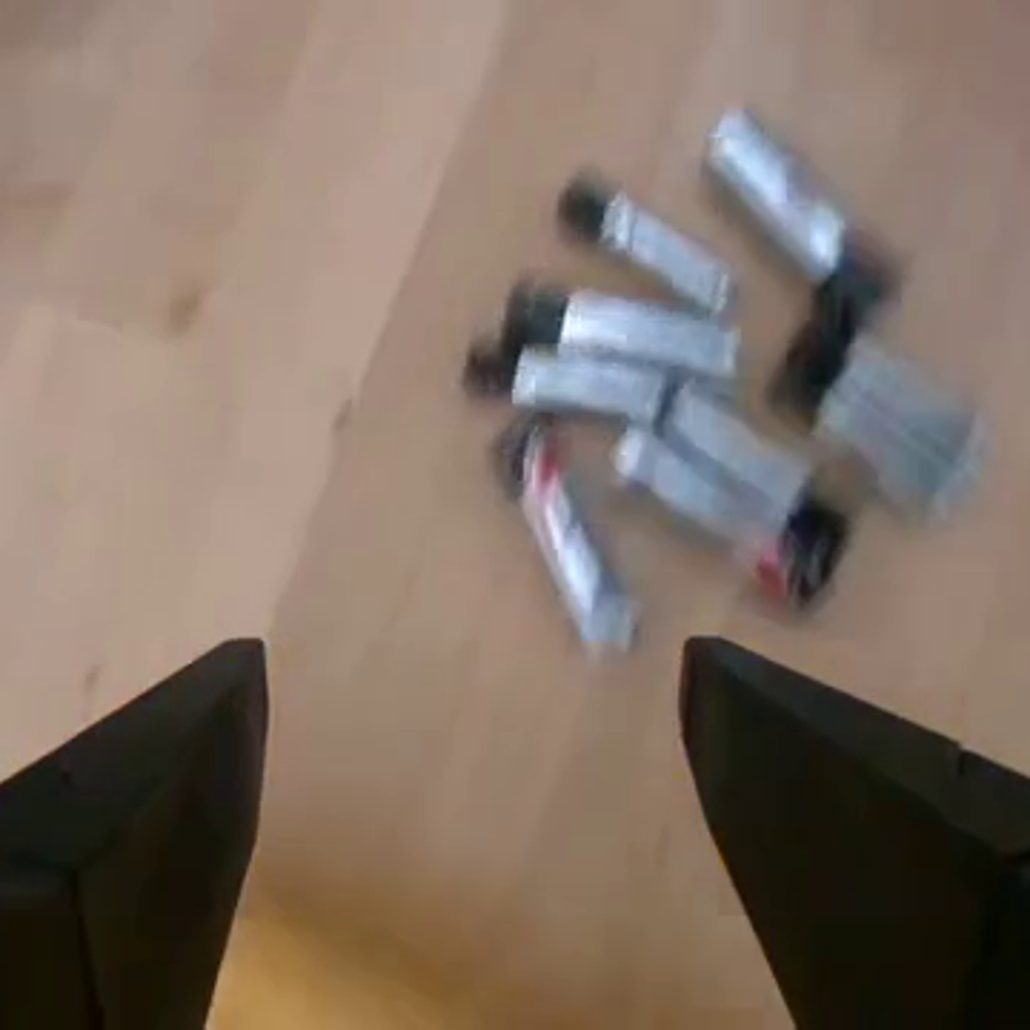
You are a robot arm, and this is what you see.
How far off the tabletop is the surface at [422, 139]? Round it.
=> 0.00 m
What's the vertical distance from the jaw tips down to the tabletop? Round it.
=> 0.09 m
